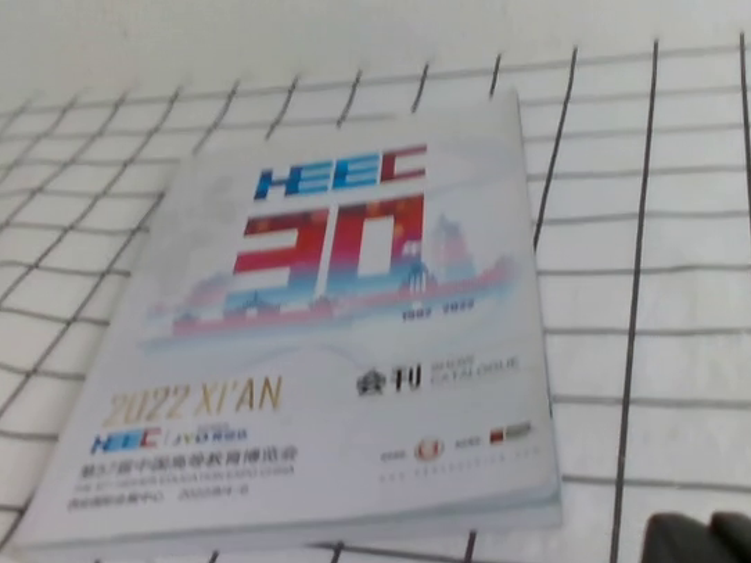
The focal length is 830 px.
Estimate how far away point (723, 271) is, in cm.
38.0
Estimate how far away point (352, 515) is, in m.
0.316
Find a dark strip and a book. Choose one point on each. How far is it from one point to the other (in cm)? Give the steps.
Dark strip: pixel (643, 187), depth ≈ 43.8 cm
Book: pixel (320, 368), depth ≈ 37.7 cm
Gap across the image ≈ 19.1 cm
Depth gap = 43.8 - 37.7 = 6.1 cm
Distance = √(gap across the image² + depth gap²) = √(19.1² + 6.1²) = 20.1 cm
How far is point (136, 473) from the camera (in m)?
0.361
